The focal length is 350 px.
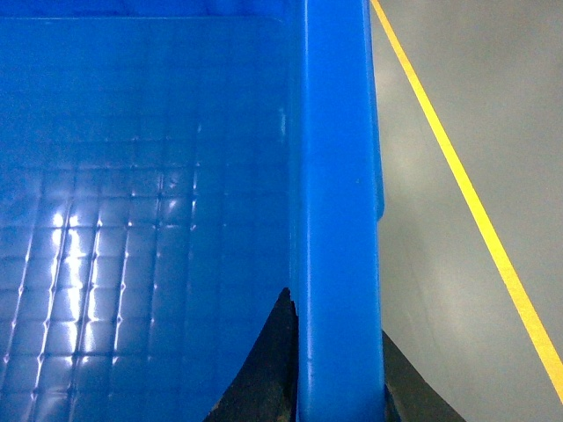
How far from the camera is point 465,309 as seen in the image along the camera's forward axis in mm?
1109

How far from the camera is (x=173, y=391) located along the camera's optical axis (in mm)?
207

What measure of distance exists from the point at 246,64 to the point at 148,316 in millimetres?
191

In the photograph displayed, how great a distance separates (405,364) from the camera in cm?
6.7

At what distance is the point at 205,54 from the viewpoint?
26.3cm

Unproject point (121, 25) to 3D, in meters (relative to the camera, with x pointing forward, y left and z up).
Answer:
(0.270, 0.129, 0.149)

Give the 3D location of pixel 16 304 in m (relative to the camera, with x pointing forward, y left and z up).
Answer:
(0.223, 0.173, -0.056)

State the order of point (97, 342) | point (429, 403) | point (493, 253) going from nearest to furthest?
point (429, 403), point (97, 342), point (493, 253)

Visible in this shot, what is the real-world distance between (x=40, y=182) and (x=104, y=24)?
132 millimetres

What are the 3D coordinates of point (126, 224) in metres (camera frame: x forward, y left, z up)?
(0.235, 0.109, -0.005)

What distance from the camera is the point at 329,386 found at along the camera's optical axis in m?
0.065

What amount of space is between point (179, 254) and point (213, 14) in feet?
0.609

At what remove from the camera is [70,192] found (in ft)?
0.790

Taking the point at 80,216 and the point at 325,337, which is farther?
the point at 80,216

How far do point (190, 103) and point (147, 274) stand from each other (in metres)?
0.125

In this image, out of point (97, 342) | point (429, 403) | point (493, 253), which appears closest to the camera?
point (429, 403)

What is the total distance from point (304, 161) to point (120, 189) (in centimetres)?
20.4

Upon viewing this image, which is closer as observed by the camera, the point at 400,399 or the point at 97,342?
the point at 400,399

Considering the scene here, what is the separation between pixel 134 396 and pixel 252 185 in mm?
148

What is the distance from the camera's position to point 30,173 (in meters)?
0.244

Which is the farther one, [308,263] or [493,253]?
[493,253]

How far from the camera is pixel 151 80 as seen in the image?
25.9cm

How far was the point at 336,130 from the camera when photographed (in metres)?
0.076
